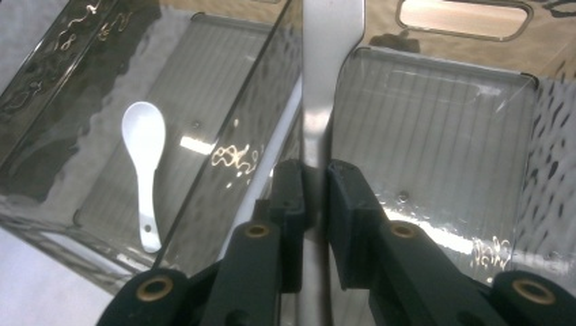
i need the depth for the knife at [326, 82]
(in millimetres) Answer: Roughly 84 mm from the viewpoint.
i need the depth for the point at [550, 192]
(in millimetres) Answer: Roughly 175 mm from the viewpoint.
i need the depth for the point at [345, 228]
(in millimetres) Answer: Roughly 74 mm from the viewpoint.
i need the depth for the point at [141, 258]
(in millimetres) Answer: Roughly 245 mm from the viewpoint.
i need the depth for the point at [74, 103]
(in millimetres) Answer: Roughly 242 mm from the viewpoint.
i need the depth for the point at [253, 280]
(in millimetres) Answer: Roughly 53 mm from the viewpoint.
I'm trying to tell which is farther from the camera, the point at [196, 231] or the point at [431, 18]. Answer: The point at [431, 18] is deeper.
